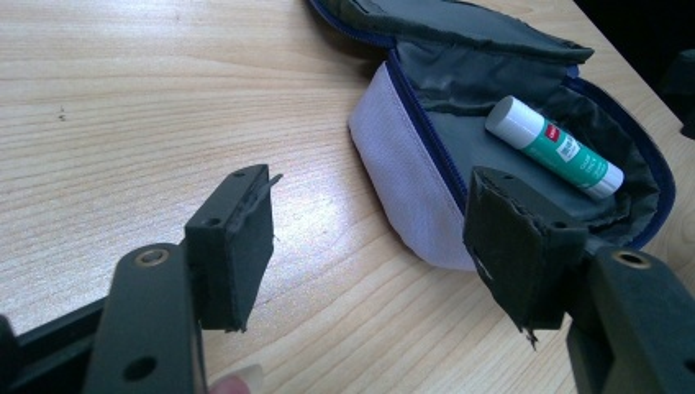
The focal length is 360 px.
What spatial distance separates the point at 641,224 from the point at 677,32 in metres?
0.47

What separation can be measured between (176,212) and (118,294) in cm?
7.7

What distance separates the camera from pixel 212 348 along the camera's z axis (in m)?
0.12

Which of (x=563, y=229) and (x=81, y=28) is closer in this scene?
(x=563, y=229)

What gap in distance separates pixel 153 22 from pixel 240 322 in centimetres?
16.1

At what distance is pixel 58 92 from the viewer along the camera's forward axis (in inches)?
5.34

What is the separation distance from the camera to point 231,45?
7.30 inches

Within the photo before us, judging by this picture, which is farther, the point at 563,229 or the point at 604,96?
the point at 604,96

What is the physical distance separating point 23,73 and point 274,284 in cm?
12.5

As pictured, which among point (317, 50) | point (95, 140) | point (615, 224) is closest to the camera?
point (95, 140)

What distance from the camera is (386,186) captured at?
16.6 centimetres

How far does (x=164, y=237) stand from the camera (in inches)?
5.01

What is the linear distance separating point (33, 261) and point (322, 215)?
100mm

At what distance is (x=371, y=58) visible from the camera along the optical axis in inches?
9.14

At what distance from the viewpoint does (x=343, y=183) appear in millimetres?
174

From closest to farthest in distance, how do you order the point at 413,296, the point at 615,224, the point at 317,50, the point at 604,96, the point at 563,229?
1. the point at 563,229
2. the point at 413,296
3. the point at 317,50
4. the point at 615,224
5. the point at 604,96

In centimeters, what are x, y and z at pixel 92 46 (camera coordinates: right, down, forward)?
(-10.9, -6.4, 15.1)

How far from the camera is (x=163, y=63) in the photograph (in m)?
0.16

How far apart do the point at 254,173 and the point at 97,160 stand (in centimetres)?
7.5

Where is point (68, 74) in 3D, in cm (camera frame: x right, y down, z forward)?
(-11.1, -4.9, 14.0)

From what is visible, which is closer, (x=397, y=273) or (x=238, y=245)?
(x=238, y=245)

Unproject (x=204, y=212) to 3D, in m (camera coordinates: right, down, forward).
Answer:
(-0.031, 0.004, 0.077)

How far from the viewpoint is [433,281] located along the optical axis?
0.553 ft
